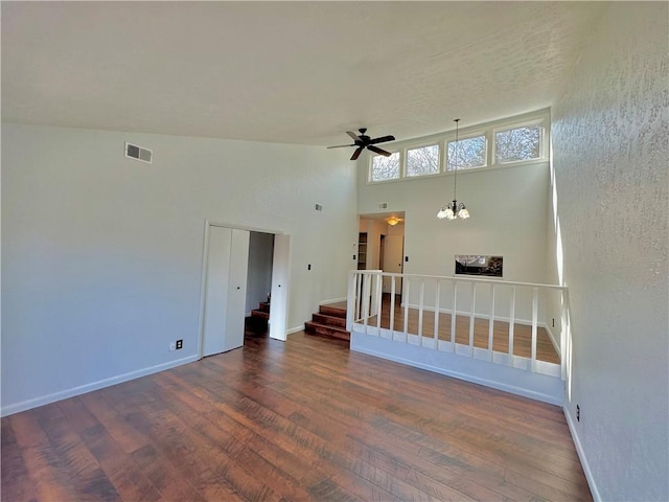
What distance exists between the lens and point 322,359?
4266mm

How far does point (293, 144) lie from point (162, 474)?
487 cm

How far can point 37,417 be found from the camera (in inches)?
99.0

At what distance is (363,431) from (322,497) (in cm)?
79

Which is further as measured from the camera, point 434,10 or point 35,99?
point 35,99

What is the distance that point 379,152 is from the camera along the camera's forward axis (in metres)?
4.79

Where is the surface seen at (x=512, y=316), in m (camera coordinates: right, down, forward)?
(2.11, 0.77, 3.36)

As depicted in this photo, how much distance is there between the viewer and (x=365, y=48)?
196cm

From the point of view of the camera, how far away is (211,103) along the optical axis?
259cm

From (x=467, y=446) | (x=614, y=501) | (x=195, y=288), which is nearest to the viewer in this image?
(x=614, y=501)

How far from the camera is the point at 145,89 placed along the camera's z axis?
84.2 inches

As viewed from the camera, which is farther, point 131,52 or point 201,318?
point 201,318

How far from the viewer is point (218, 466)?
2.01 metres

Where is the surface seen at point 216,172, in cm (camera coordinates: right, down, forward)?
(-172, -116, 415)

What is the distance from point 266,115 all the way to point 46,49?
179cm

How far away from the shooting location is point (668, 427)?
102 centimetres

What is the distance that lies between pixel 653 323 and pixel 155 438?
127 inches

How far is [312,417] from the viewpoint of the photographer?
2672mm

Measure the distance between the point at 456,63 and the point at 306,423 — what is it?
3.38 m

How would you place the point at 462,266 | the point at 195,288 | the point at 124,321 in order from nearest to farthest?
the point at 124,321, the point at 195,288, the point at 462,266

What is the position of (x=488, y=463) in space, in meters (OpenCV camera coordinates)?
(1.16, 1.60, 2.13)

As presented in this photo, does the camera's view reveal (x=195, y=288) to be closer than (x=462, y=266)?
Yes

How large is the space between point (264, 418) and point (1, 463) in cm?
180
